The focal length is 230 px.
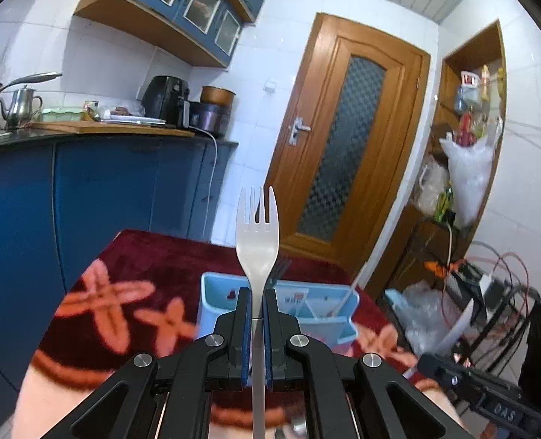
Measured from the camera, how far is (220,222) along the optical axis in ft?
5.602

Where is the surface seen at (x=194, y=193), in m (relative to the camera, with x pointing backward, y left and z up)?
(-1.244, 0.422, 0.148)

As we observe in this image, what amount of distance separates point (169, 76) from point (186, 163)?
18.95 inches

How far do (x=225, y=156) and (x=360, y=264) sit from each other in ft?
3.932

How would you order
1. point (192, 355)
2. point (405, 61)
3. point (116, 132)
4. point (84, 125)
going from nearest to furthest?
point (192, 355) → point (84, 125) → point (116, 132) → point (405, 61)

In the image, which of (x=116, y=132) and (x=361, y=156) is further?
(x=361, y=156)

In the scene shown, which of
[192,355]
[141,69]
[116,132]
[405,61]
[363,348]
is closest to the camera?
[192,355]

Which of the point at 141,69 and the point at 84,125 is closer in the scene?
the point at 84,125

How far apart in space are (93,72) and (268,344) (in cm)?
127.9

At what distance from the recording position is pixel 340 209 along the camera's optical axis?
4.860 ft

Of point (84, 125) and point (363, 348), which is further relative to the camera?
point (84, 125)

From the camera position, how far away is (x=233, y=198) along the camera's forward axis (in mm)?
1638

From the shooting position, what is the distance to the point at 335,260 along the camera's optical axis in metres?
1.571

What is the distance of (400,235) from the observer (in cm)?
123.5

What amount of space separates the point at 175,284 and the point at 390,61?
5.666ft

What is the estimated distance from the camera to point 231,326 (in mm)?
89

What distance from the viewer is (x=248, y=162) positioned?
155.4 cm

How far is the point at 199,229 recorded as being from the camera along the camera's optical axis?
58.47 inches

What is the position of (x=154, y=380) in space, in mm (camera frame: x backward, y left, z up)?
(-56, 38, -53)

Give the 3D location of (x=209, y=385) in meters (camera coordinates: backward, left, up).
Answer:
(-0.061, 0.020, -0.055)

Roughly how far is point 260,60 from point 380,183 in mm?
1166

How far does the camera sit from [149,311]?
0.884 ft

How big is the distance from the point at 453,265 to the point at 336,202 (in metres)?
1.099
